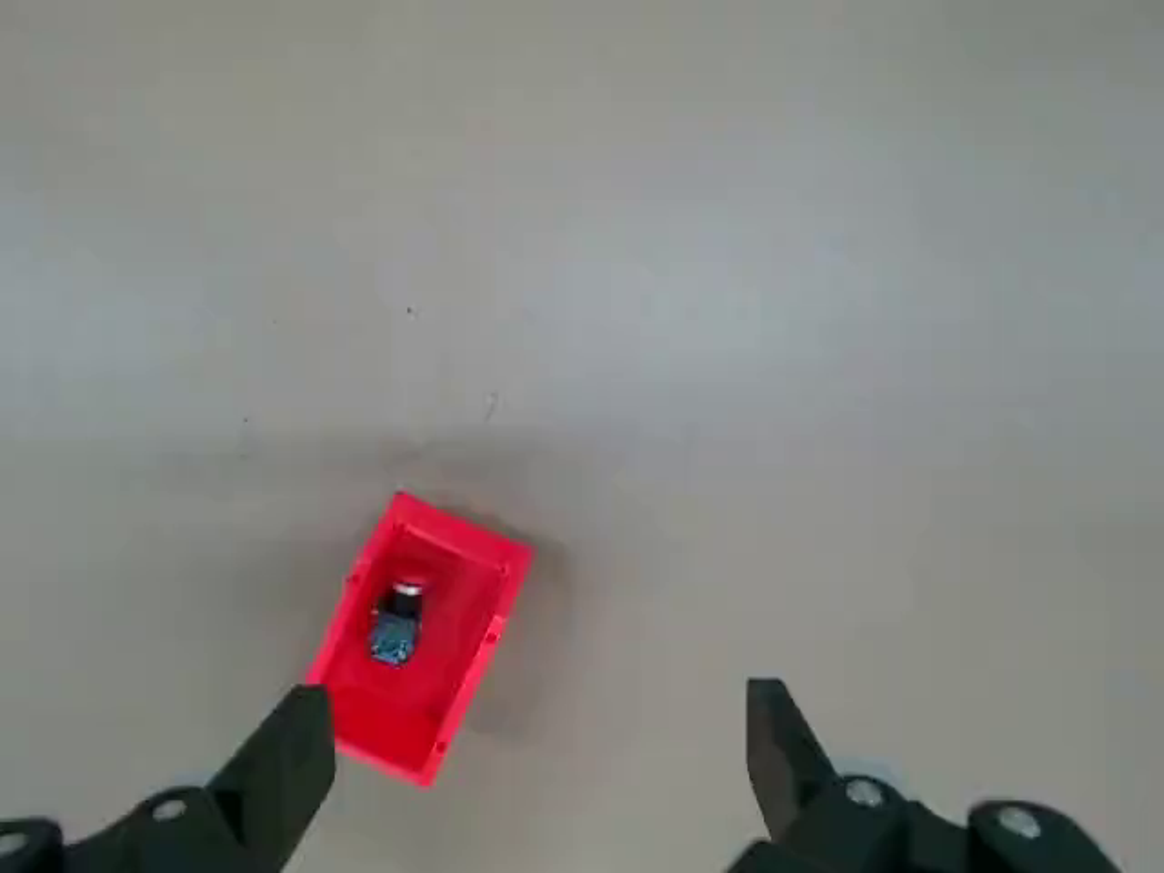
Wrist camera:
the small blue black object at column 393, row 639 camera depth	21.4 inches
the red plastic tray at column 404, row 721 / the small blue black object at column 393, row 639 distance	2.6 inches
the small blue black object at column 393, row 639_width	1.4 inches
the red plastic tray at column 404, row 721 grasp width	4.4 inches
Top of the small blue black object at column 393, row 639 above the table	1.3 inches
